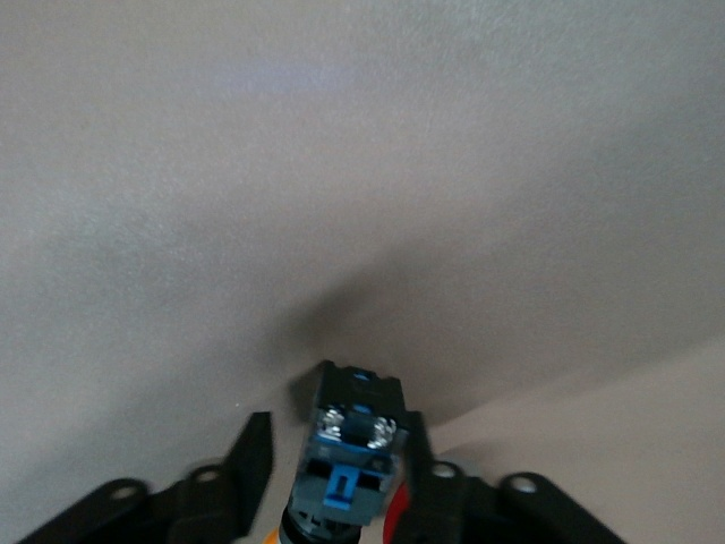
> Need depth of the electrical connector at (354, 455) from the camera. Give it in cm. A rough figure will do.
13
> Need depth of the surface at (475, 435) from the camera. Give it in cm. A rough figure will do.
17
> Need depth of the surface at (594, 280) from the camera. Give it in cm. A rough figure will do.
15
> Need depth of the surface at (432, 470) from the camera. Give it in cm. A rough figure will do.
12
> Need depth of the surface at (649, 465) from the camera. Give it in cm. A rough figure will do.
18
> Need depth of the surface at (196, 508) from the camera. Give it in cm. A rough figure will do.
10
